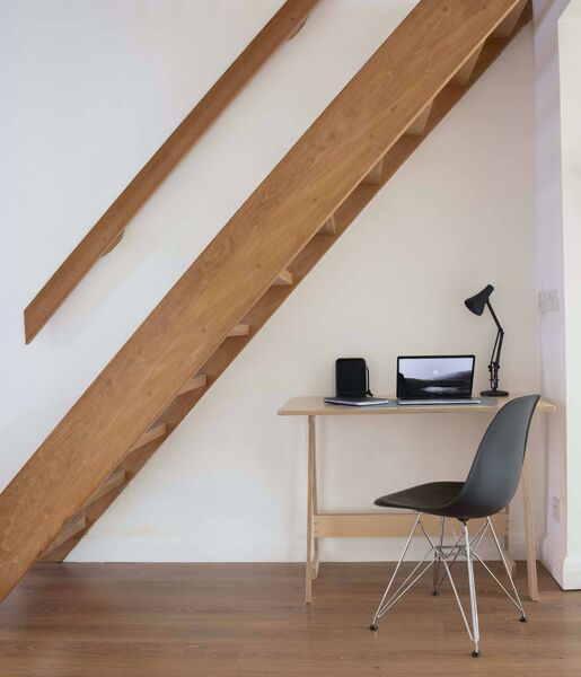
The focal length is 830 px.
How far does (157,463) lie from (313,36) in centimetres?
215

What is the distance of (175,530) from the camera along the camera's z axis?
13.1ft

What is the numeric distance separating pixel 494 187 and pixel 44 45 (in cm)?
226

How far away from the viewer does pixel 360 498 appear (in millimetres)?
3928

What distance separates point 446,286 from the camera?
3.90 m

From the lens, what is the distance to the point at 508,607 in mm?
3240

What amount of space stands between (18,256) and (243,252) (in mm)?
1677

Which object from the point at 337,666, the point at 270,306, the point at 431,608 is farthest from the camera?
the point at 270,306

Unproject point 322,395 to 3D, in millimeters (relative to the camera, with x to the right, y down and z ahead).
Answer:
(150, 270, 3945)

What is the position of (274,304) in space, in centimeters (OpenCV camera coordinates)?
(-7, -16, 384)

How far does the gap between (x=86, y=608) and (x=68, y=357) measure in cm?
123

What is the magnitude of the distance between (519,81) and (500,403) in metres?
1.55

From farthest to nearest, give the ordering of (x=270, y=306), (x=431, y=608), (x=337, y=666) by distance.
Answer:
1. (x=270, y=306)
2. (x=431, y=608)
3. (x=337, y=666)

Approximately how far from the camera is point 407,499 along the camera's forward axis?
3080 millimetres

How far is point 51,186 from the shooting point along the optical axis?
4.00 metres

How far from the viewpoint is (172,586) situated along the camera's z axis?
3.58 metres

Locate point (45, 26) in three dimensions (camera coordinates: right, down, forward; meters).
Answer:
(-1.18, -1.50, 4.02)

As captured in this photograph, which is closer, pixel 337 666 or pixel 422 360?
pixel 337 666

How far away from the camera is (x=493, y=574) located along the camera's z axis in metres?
3.52

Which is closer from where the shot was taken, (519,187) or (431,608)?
(431,608)

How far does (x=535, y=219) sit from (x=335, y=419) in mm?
1319

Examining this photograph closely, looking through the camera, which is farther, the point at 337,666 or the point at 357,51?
the point at 357,51

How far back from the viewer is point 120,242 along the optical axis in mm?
3961
